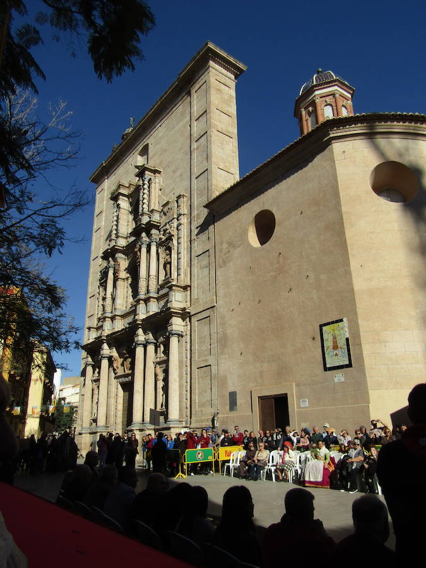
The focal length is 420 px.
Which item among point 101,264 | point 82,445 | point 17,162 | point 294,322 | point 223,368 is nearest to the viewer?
point 17,162

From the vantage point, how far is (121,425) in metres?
25.7

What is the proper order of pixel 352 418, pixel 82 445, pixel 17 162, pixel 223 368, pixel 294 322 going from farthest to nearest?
1. pixel 82 445
2. pixel 223 368
3. pixel 294 322
4. pixel 352 418
5. pixel 17 162

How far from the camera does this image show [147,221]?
25703mm

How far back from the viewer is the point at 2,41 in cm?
499

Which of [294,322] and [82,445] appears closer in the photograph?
[294,322]

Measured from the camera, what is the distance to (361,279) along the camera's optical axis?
1359 cm

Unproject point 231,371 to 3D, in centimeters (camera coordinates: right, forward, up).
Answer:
(81, 1784, -372)

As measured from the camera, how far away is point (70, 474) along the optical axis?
657 centimetres

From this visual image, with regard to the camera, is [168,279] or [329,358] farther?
[168,279]

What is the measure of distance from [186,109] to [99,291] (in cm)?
1461

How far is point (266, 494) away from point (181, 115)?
24.3 meters

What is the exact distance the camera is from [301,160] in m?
16.7

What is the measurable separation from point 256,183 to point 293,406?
9.55 m

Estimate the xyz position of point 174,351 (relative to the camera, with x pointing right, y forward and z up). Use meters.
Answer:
(-1.95, 21.19, -3.40)

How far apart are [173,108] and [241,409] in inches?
832

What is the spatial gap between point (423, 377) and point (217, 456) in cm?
741

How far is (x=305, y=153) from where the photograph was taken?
648 inches

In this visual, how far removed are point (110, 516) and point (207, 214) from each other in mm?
18242

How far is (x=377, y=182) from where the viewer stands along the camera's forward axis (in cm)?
1551

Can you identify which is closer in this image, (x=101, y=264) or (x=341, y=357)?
(x=341, y=357)

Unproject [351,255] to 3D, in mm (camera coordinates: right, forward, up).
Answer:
(4618, 13930, 955)

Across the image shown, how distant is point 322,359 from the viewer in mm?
13891
